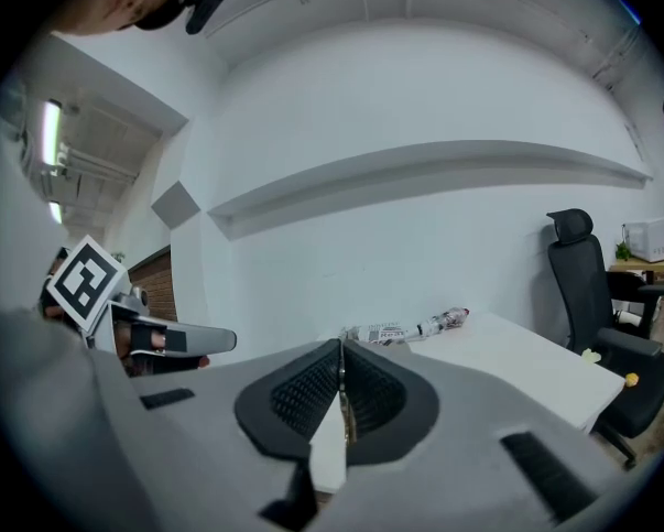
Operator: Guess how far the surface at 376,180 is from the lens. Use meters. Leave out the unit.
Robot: 0.704
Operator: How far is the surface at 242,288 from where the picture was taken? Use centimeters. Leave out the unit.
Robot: 90.1
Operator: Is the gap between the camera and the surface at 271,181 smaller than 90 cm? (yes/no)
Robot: yes
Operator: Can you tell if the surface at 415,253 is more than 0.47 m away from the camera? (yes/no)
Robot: yes
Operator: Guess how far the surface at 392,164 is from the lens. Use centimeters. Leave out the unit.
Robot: 64.4
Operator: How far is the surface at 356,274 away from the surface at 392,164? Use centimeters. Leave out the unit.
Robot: 52.8
